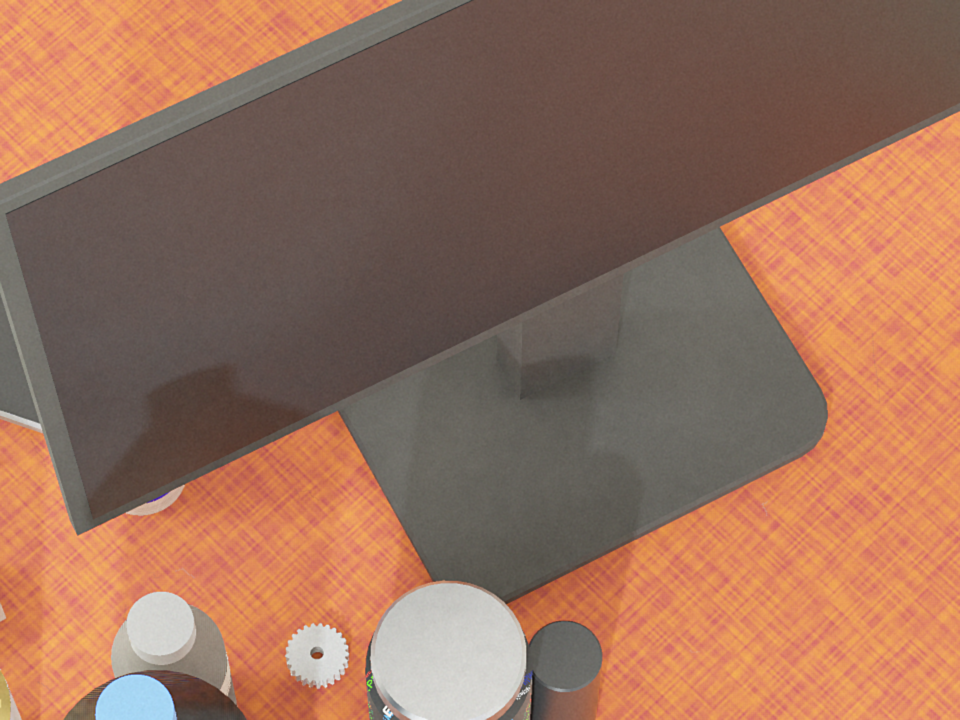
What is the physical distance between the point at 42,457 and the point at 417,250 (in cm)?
31.8

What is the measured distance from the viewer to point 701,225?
1.543 metres

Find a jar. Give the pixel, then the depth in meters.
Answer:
(448, 657), 1.459 meters

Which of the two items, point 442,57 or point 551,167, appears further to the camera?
point 551,167

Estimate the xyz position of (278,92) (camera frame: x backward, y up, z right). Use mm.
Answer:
(-1229, 100, -76)

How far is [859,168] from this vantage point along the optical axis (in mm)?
1713

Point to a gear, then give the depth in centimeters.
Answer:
(322, 666), 159.1 centimeters

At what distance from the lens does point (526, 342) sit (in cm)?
158.7

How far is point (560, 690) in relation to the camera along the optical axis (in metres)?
1.509

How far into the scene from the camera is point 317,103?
1252 millimetres

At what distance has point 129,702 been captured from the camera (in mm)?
1266

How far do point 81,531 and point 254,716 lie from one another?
0.508ft

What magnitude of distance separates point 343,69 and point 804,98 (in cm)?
30.9

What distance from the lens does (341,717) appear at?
1.589 meters

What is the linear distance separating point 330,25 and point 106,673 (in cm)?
37.8

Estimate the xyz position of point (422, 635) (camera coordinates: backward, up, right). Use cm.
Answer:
(-146.3, -12.3, -2.6)

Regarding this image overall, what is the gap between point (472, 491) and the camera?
162.7cm

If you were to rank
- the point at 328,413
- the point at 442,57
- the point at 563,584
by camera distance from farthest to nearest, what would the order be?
1. the point at 563,584
2. the point at 328,413
3. the point at 442,57

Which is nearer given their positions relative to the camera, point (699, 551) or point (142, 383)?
point (142, 383)
